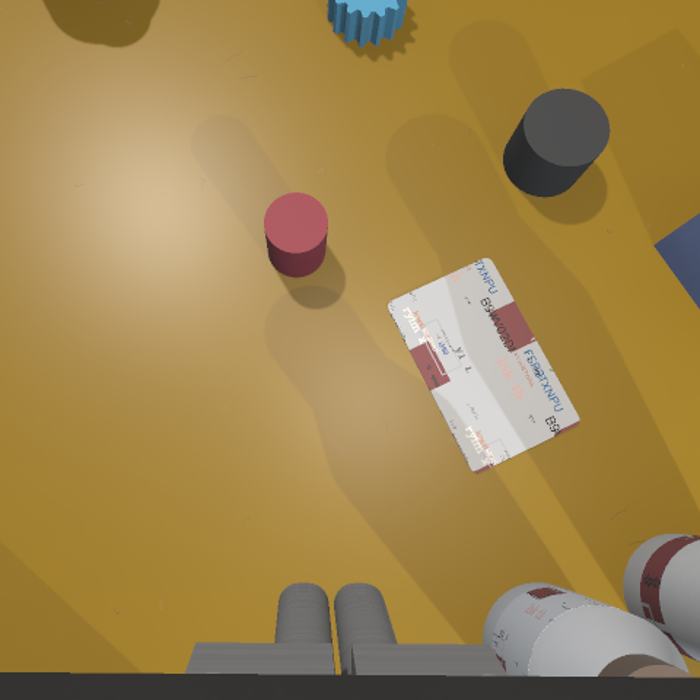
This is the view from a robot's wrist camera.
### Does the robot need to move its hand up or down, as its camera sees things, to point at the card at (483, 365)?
Up.

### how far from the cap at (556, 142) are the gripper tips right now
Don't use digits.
Twenty-three centimetres.

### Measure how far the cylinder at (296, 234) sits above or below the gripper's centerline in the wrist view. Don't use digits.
Ten centimetres up.

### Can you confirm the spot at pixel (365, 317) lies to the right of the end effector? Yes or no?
Yes.

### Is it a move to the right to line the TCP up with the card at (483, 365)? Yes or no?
Yes.

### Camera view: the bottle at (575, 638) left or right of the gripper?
Right.

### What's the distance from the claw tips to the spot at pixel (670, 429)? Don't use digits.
Twenty-two centimetres.

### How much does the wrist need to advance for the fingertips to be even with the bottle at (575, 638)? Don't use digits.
Seven centimetres.

